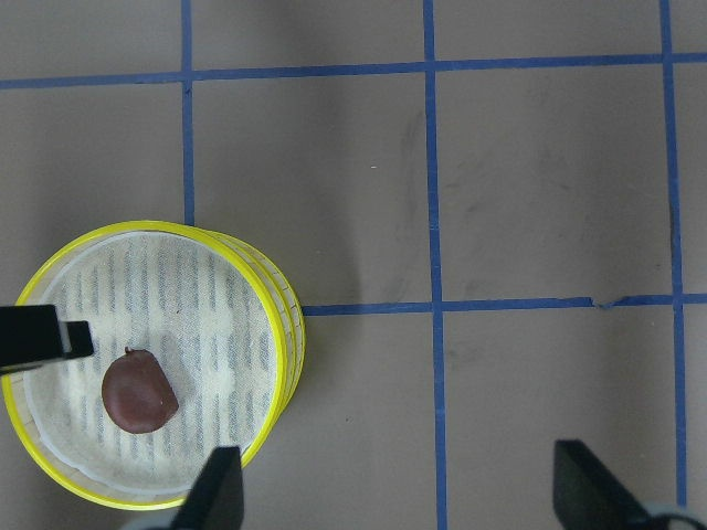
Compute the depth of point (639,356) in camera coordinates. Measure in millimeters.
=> Approx. 502mm
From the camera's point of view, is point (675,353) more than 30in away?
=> Nope
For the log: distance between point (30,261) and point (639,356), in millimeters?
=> Approx. 612mm
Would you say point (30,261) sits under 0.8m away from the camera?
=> Yep
